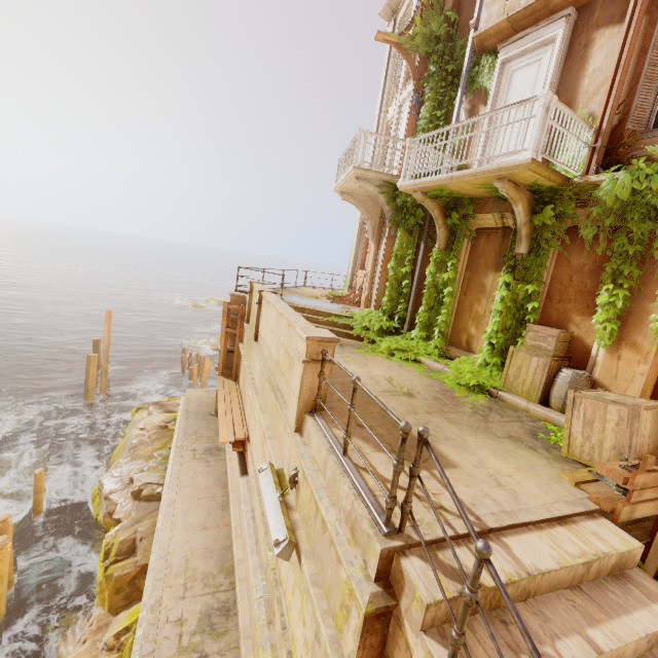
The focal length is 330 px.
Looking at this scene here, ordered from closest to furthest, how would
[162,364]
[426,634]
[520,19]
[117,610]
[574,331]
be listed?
[426,634] < [574,331] < [520,19] < [117,610] < [162,364]

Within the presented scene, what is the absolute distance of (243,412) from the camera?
33.7ft

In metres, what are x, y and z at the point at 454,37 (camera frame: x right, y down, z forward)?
(3.70, -8.57, 9.67)

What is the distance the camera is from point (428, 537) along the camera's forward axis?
117 inches

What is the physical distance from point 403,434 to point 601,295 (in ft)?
20.3

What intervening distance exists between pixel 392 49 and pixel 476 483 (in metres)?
17.7

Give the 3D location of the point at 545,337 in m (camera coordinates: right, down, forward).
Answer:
(4.46, 0.18, 6.77)

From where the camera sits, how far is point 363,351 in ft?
29.1

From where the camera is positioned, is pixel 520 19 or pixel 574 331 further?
pixel 520 19

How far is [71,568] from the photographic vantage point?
10297 millimetres

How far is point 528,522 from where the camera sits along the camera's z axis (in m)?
3.38

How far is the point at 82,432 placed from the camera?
56.8 ft

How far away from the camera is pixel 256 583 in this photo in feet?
18.7

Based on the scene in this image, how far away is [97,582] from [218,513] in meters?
4.55

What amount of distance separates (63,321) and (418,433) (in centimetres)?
4463

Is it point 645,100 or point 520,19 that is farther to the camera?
point 520,19

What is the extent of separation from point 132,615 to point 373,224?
45.9ft

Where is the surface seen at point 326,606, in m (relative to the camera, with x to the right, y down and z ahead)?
(-0.03, 2.85, 3.39)

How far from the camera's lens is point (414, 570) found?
2.68 m

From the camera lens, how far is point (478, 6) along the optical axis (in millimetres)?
8797

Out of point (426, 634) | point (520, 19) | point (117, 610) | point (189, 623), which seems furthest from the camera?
point (117, 610)

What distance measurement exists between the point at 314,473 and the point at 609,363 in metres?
5.78

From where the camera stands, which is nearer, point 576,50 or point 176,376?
point 576,50
